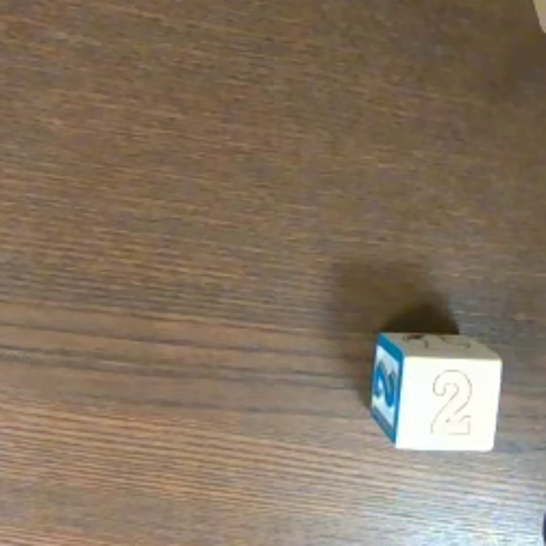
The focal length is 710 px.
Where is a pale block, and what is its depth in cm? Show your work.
Pixel: (438, 394)
Edges: (430, 452), (438, 337)
Size in the image = sqrt((438 - 430)**2 + (452 - 337)**2) = 115 px
True size ~ 3.5 cm
Distance from the camera = focal length * true size / size in the image = 710 * 3.5 / 115 = 21.6 cm
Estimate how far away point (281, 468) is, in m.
0.244
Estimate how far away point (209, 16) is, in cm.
22.4
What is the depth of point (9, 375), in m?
0.235
